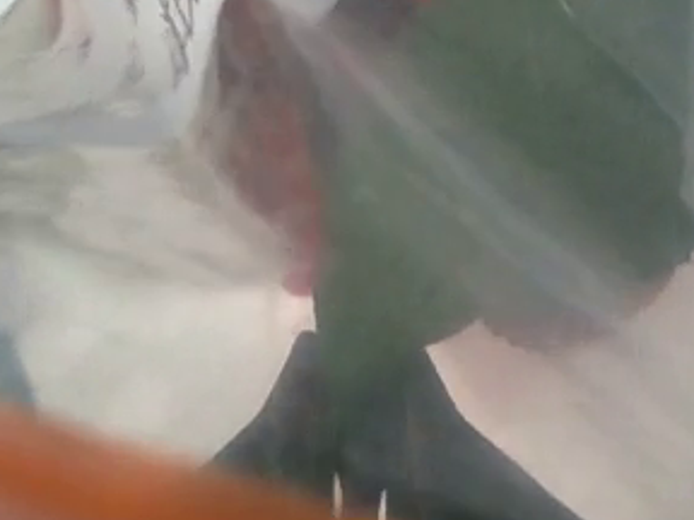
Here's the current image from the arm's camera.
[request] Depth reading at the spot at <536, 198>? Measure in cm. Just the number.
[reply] 21.7
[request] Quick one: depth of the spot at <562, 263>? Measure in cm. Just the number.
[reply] 21.3
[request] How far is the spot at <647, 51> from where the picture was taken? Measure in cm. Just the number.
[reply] 22.5
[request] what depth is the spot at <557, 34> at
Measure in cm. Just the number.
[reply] 23.0
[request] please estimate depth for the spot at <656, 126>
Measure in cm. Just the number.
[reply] 21.9
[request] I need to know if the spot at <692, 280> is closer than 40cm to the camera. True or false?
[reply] true
